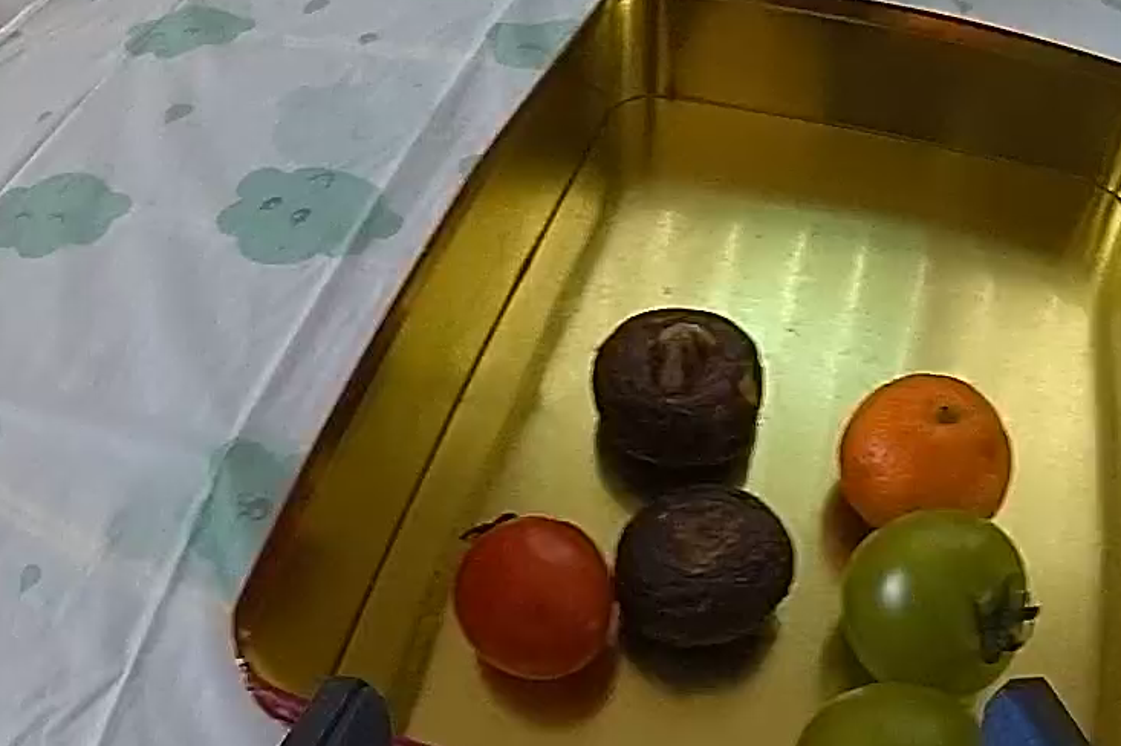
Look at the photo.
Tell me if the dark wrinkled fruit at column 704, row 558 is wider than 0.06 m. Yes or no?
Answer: No.
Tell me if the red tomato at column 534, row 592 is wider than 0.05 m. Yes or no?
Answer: No.
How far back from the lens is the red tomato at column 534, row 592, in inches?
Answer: Around 6.8 in.
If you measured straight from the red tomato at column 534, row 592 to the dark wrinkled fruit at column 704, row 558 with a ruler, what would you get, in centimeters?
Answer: Around 3.3 cm.
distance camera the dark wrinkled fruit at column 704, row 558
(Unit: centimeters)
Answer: Around 17.9 cm.
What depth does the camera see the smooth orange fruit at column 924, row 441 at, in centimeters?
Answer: Around 19.0 cm.
